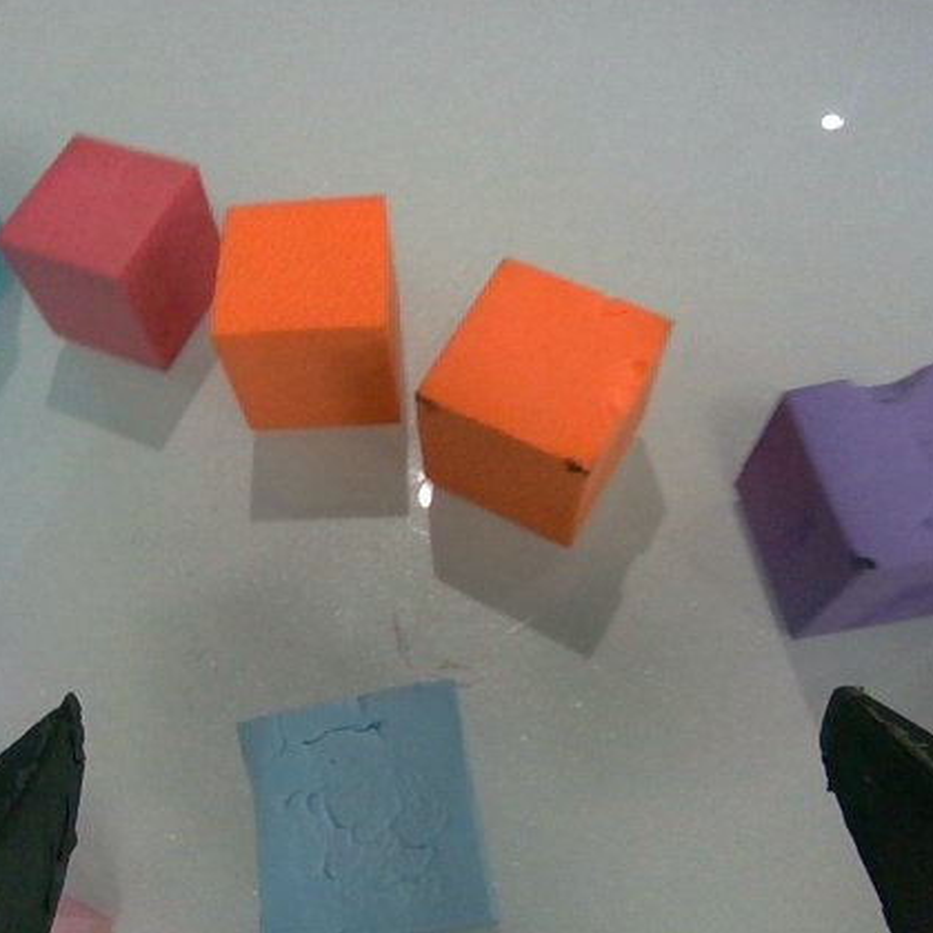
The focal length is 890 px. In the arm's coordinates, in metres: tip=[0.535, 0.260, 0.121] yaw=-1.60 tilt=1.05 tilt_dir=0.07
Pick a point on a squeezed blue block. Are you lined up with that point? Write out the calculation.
Squeezed blue block: at (365, 803)
Spot straight below the gripper: (452, 878)
Offset right in the image ≈ -0.022 m
Offset up in the image ≈ 0.018 m
Image right, in the arm's axes = (cos(yaw), sin(yaw)) = (cos(-1.60), sin(-1.60)) = (-0.029, -1.000)
Image up, in the arm's axes = (-sin(yaw), cos(yaw)) = (1.000, -0.029)
Move = offset right * image right + offset up * image up = -0.022 * (-0.029, -1.000) + 0.018 * (1.000, -0.029) = (0.019, 0.021) m
New position = tip + move = (0.535, 0.260) + (0.019, 0.021) = (0.554, 0.281) m
Distance to move = sqrt(0.019^2 + 0.021^2) = 0.028 m
Lined up (within 0.02 m)? 0.028 >= 0.02, so no
